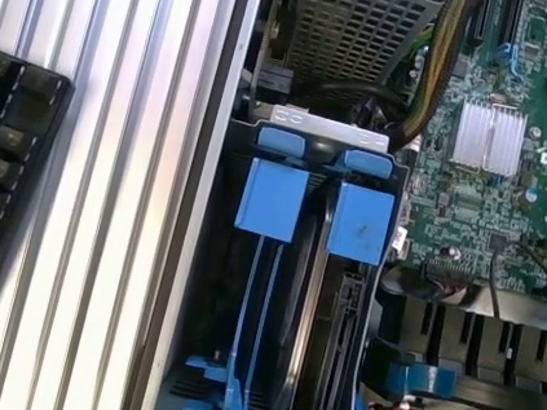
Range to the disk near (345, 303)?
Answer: I'd estimate 18.4 cm.
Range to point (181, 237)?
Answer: I'd estimate 16.3 cm.
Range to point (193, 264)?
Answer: I'd estimate 16.6 cm.
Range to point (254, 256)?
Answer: I'd estimate 20.6 cm.
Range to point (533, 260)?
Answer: I'd estimate 32.3 cm.
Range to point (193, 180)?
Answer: I'd estimate 16.8 cm.
